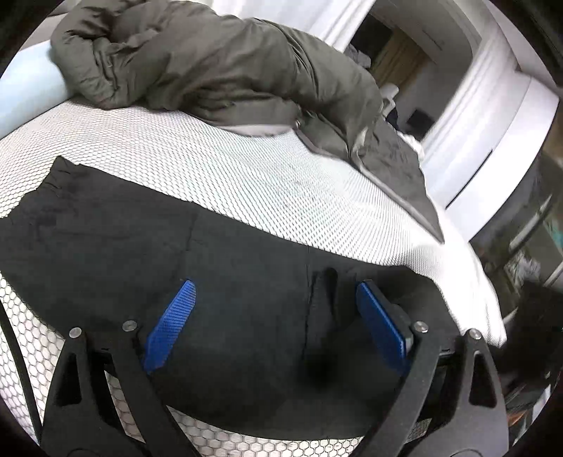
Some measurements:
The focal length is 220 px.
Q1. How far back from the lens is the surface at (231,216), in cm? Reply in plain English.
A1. Its depth is about 27.5 cm.

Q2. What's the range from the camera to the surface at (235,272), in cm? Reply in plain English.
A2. The surface at (235,272) sits about 21.8 cm away.

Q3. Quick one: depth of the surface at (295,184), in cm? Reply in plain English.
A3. It's roughly 42.0 cm from the lens.

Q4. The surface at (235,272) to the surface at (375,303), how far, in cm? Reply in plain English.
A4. Looks like 15.5 cm.

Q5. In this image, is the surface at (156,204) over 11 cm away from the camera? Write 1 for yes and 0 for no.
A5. 1

